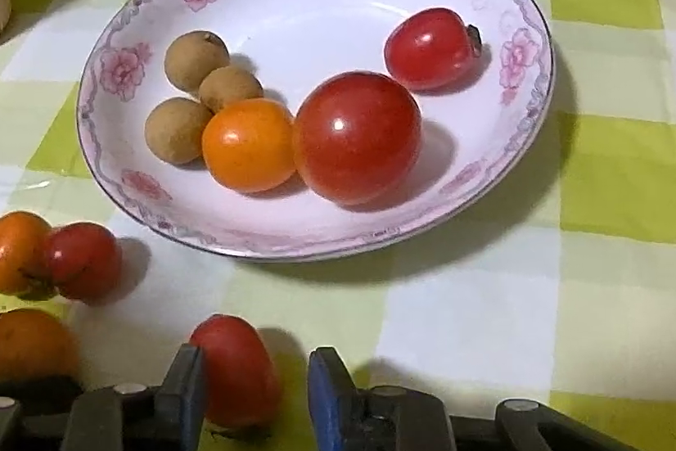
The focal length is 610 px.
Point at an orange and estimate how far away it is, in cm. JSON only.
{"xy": [248, 137], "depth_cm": 20.2}
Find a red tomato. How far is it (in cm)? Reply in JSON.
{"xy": [357, 137], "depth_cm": 18.0}
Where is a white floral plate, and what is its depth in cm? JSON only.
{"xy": [302, 0], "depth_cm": 27.1}
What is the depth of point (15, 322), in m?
0.189
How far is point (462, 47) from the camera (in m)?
0.209
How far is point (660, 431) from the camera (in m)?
0.146
